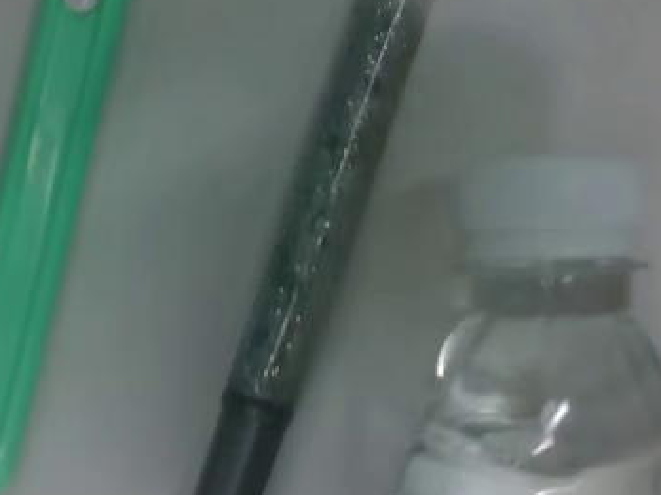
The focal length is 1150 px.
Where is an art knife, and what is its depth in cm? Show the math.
Position in the image: (35, 186)
Opposite edges: (4, 148), (87, 168)
Apparent size = √((87 - 4)² + (168 - 148)²) = 85 px
Actual size ≈ 1.6 cm
Depth = focal length × actual size / apparent size = 1150 × 1.6 / 85 = 21.6 cm
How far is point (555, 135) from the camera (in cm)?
22.9
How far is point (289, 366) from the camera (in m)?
0.216
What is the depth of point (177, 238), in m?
0.223
